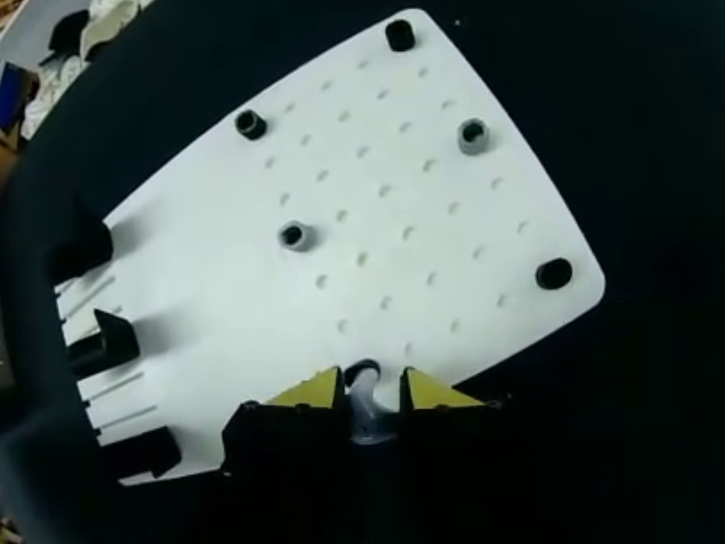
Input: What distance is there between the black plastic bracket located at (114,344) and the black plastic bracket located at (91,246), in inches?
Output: 2.4 inches.
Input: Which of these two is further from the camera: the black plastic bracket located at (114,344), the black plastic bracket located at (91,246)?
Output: The black plastic bracket located at (91,246).
